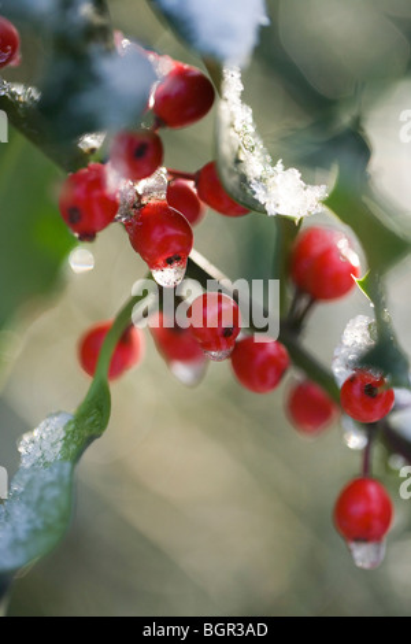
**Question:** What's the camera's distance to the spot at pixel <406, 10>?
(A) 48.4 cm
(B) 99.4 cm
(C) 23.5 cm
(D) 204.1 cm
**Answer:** (C) 23.5 cm

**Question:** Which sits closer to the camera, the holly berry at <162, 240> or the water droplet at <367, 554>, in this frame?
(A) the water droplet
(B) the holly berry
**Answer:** (B) the holly berry

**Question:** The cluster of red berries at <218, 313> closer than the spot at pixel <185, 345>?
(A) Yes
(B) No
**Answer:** (A) Yes

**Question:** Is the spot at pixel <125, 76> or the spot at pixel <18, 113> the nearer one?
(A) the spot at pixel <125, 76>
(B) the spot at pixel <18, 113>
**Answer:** (A) the spot at pixel <125, 76>

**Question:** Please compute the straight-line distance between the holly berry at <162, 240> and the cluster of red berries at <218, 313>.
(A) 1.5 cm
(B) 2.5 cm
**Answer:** (A) 1.5 cm

